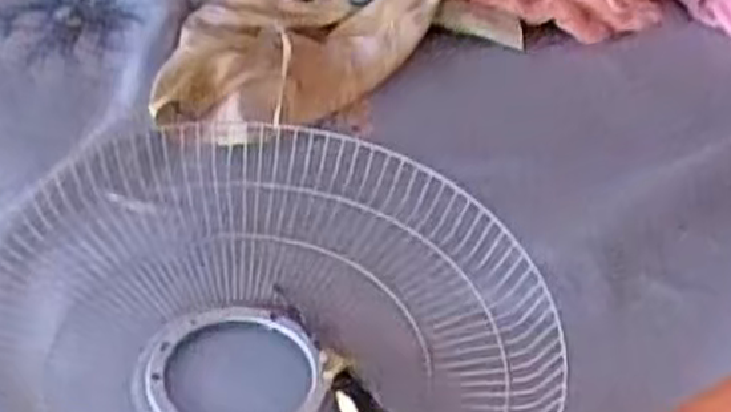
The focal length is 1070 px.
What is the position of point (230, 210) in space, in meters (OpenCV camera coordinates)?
(-0.107, 0.004, 0.839)

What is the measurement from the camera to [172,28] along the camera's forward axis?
3.304ft

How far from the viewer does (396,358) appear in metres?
0.756

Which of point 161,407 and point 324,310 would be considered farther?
point 324,310

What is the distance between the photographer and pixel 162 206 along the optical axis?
0.838 meters

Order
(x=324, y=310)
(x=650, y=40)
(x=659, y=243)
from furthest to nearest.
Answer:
(x=650, y=40)
(x=659, y=243)
(x=324, y=310)

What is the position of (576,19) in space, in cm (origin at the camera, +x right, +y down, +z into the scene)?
(21.2, -18.9, 107.4)

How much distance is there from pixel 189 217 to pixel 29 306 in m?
0.142

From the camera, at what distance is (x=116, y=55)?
1.079 m

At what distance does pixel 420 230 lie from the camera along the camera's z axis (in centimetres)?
82.7

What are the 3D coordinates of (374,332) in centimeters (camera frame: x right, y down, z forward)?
(0.6, 9.1, 77.1)

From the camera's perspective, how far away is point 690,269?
86.0 centimetres

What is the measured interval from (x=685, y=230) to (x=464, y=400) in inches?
10.76

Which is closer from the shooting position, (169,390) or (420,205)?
(169,390)

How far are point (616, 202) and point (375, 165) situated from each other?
0.709ft

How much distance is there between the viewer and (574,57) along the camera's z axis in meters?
1.068

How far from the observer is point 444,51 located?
1.026 m

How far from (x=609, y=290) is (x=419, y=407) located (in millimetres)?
203

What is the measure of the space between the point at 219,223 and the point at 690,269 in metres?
0.375

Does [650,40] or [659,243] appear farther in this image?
[650,40]

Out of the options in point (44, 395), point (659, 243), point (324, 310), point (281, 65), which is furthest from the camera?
point (281, 65)

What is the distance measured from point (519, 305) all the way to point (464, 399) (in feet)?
0.279

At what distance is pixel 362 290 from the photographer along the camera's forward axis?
0.797 m
